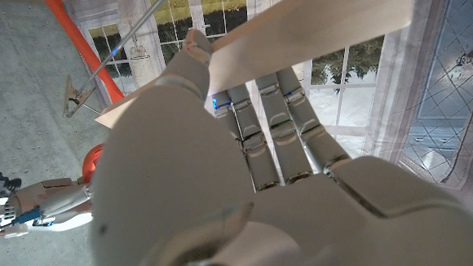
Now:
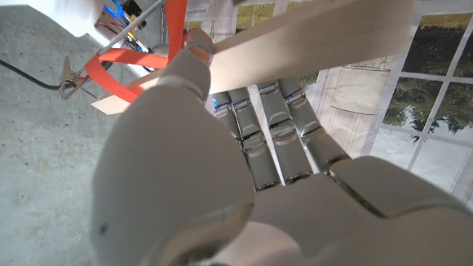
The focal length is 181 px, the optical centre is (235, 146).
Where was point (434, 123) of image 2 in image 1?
[347, 74]
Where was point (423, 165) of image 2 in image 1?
[347, 110]
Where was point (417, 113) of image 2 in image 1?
[333, 69]
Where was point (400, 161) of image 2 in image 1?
[330, 112]
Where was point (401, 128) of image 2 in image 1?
[325, 85]
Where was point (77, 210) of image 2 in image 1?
[69, 255]
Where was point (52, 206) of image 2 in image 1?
[41, 265]
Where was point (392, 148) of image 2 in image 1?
[323, 104]
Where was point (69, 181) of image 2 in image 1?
[47, 235]
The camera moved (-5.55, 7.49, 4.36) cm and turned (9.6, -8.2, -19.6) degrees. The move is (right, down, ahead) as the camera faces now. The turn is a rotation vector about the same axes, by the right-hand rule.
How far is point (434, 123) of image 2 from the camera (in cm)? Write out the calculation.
Match in image 1: (347, 74)
Lens distortion: small, but non-square pixels can throw off triangulation
Depth ≈ 43.2 cm
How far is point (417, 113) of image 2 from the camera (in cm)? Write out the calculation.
Match in image 1: (333, 69)
Lens distortion: small, but non-square pixels can throw off triangulation
Depth ≈ 44.6 cm
